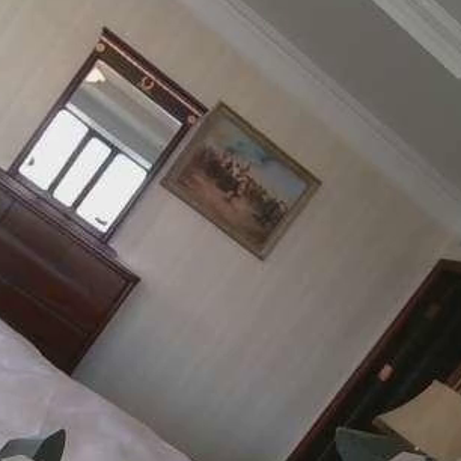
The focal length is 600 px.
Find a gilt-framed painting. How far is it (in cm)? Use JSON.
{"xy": [232, 175], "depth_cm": 352.3}
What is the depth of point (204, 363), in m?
3.70
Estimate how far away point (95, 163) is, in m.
3.38
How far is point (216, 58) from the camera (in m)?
3.40
